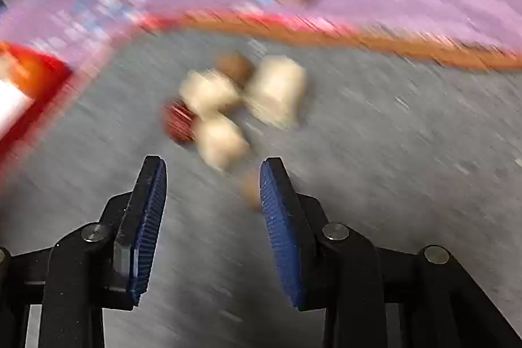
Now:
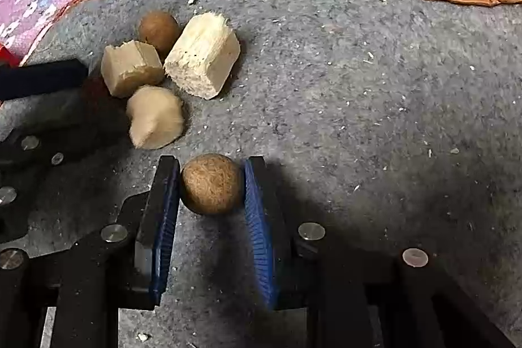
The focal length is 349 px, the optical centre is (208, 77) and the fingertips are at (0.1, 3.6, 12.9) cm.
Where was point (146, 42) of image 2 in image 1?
[225, 75]
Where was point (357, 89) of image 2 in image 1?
[391, 125]
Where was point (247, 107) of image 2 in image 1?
[313, 135]
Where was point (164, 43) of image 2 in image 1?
[241, 79]
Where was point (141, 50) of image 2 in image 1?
[222, 81]
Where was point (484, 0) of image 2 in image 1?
[482, 66]
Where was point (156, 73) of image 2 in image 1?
[235, 103]
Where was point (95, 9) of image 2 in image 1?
[157, 41]
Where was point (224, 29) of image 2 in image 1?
[301, 73]
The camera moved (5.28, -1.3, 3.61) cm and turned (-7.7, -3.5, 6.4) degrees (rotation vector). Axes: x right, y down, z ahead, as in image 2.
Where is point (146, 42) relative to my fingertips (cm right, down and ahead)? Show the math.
Match in image 1: (225, 75)
Lens distortion: small
Corrected for the turn = (225, 75) rotated by (7.7, 3.5, -6.4) degrees = (244, 25)
Disparity in x = 244 - 146 = 98 px
Pixels from centre = 244 - 208 = 36 px
Depth = (focal length * move right - pixels from centre * move ahead) / disparity = (349 * 5.28 - 36 * 3.61) / 98 = (1842.72 - 129.96) / 98 = 1712.76 / 98 = 17.5 cm
Right of the camera = (x - centre x) * depth / focal length = (146 - 208) * 17.5 / 349 = -3.1 cm
Down from the camera = (y - centre y) * depth / focal length = (42 - 77) * 17.5 / 349 = -1.8 cm
Offset = (right, down, depth) - fingertips = (-3.1, -1.8, 17.5) - (0.1, 3.6, 12.9) = (-3.2, -5.4, 4.6) cm
Between the fingers? no
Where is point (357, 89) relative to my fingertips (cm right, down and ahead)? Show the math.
Match in image 1: (391, 125)
Lens distortion: too large to triangulate
Depth ~ 12.8 cm
Right of the camera ~ 5.8 cm
Down from the camera ~ 0.4 cm
Offset = (right, down, depth) - fingertips = (5.8, 0.4, 12.8) - (0.1, 3.6, 12.9) = (5.7, -3.2, -0.1) cm
Between the fingers? no
